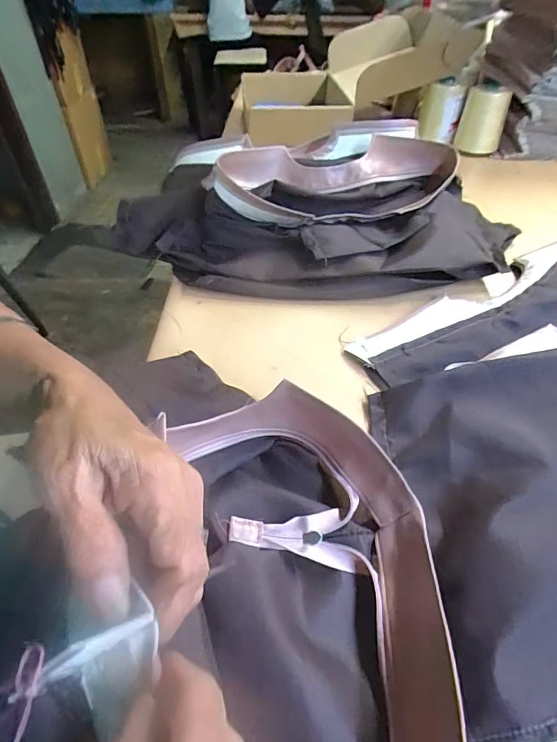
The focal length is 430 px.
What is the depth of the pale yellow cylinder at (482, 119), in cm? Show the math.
Edges: (493, 83), (470, 156)
Physical size: about 14.8 cm
Size in the image = sqrt((493 - 470)^2 + (156 - 83)^2) = 77 px
Distance from the camera = focal length * physical size / size in the image = 430 * 14.8 / 77 = 82.6 cm
